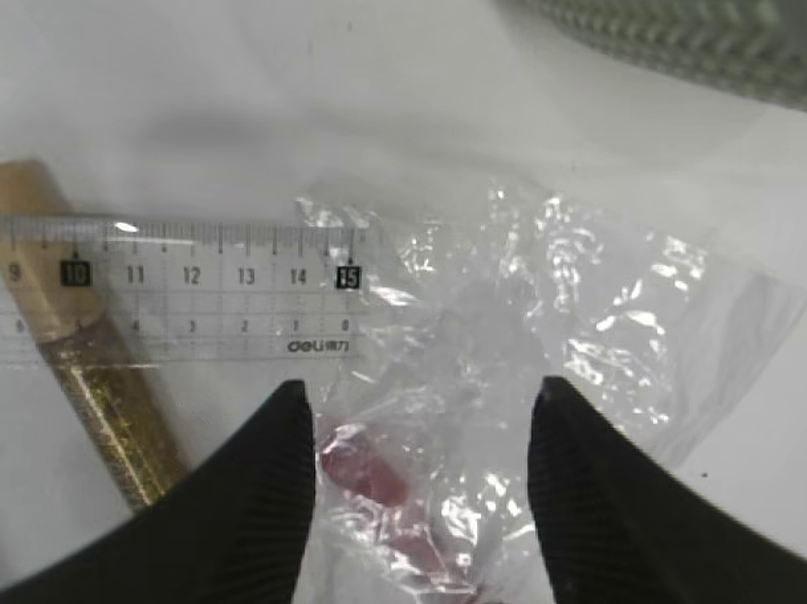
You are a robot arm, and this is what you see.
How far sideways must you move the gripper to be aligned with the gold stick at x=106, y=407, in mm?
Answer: left by 63 millimeters
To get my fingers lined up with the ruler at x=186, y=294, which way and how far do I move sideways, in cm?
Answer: left by 4.5 centimeters
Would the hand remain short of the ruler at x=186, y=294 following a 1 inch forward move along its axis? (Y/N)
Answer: N
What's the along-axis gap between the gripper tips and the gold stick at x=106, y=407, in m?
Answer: approximately 0.010 meters
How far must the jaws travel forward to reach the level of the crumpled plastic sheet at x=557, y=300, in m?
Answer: approximately 0.059 meters
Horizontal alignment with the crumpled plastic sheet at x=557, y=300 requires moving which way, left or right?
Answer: right
